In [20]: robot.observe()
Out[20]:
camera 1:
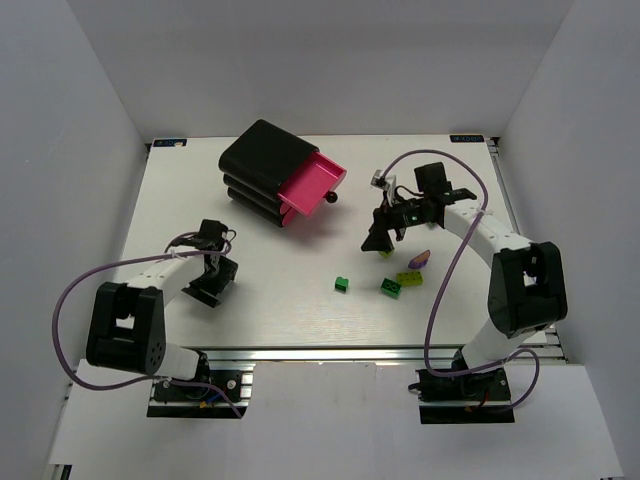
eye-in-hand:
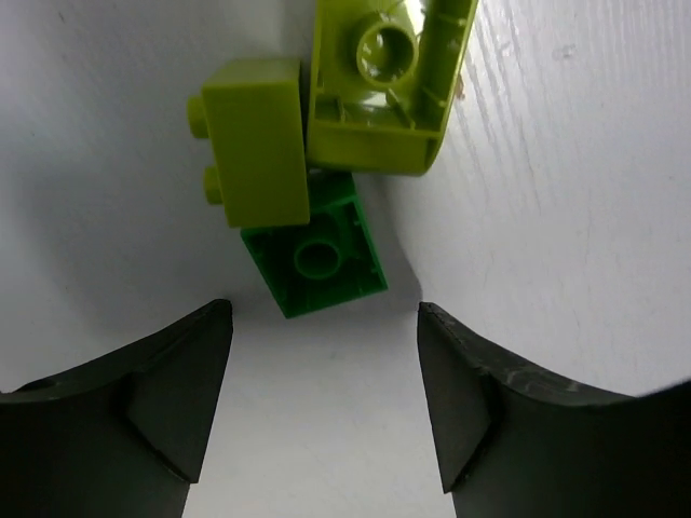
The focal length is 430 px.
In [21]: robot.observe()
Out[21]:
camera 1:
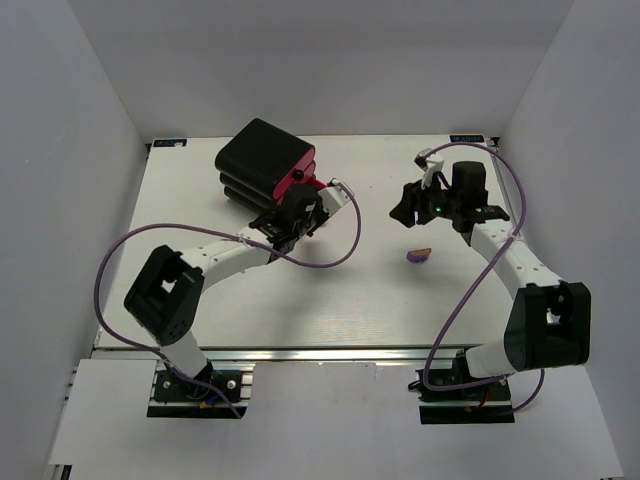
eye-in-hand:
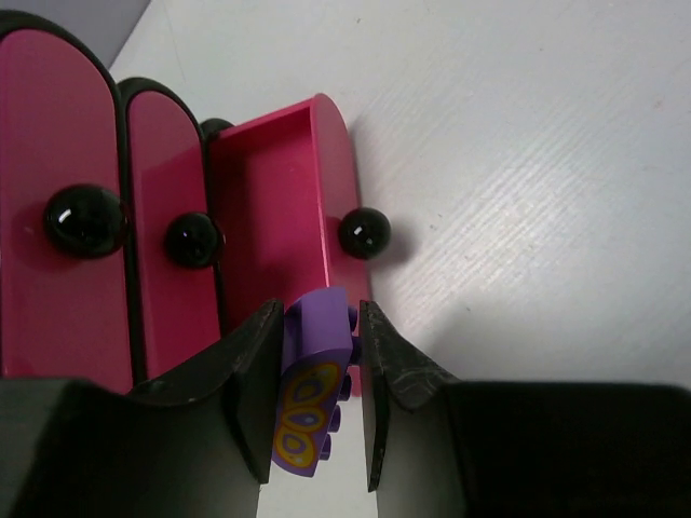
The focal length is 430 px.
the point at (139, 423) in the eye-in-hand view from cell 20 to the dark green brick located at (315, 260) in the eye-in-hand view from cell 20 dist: 5.8 cm
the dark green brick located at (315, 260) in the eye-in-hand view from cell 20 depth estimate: 11.8 cm
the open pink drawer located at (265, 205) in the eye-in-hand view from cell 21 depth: 29.9 cm
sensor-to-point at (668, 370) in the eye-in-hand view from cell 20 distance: 18.8 cm
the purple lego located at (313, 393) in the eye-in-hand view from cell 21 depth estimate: 12.6 cm
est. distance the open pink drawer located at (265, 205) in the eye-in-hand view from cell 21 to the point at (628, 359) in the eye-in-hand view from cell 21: 23.3 cm
